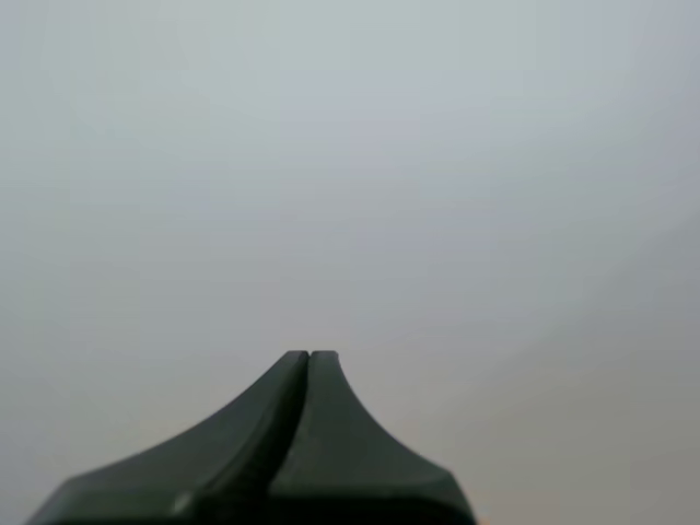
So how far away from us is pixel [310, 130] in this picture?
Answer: about 40.5 cm
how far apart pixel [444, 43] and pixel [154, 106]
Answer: about 28.2 cm
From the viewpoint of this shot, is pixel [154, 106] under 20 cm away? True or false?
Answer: false
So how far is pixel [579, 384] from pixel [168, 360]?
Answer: about 41.5 cm
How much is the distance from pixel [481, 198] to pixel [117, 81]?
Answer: about 36.5 cm
